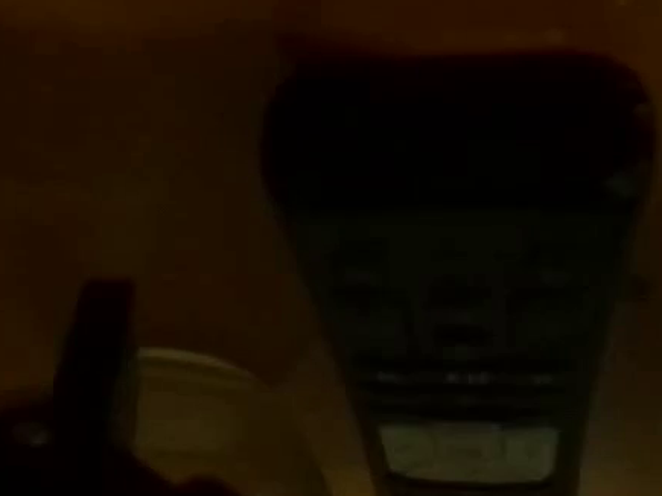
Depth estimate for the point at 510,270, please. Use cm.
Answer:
around 15.9 centimetres
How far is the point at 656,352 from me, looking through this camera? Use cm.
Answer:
around 24.6 centimetres
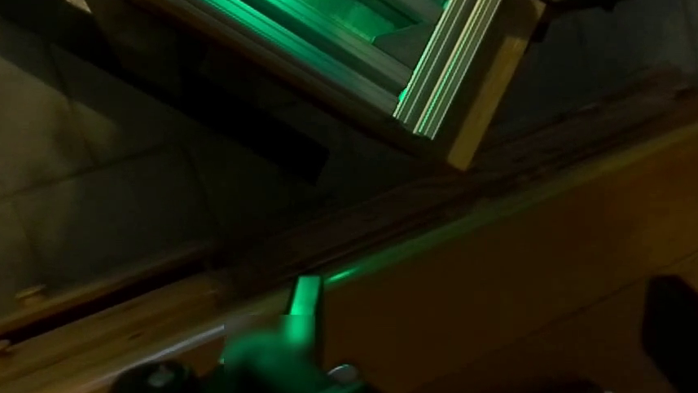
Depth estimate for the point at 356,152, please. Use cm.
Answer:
around 126.1 centimetres
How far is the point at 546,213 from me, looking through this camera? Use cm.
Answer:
around 38.3 centimetres
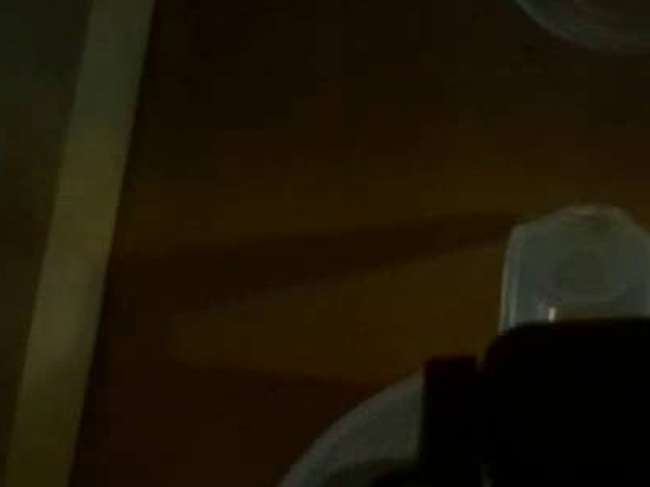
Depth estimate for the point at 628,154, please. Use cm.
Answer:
around 37.6 centimetres
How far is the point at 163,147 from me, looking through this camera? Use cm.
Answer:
around 41.8 centimetres
